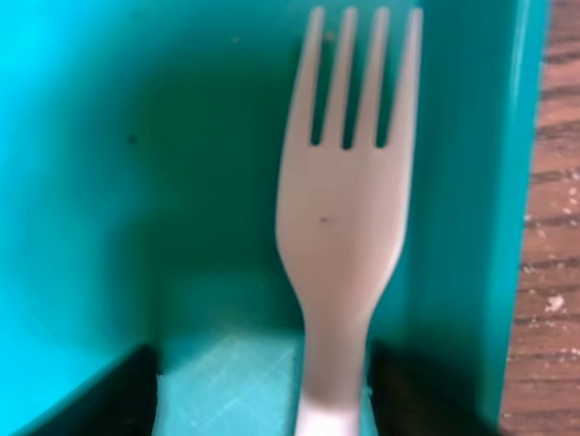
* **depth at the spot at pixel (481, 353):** 8.3 centimeters
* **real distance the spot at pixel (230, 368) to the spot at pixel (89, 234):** 4.4 centimeters
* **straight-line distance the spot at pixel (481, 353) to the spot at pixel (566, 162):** 4.3 centimeters
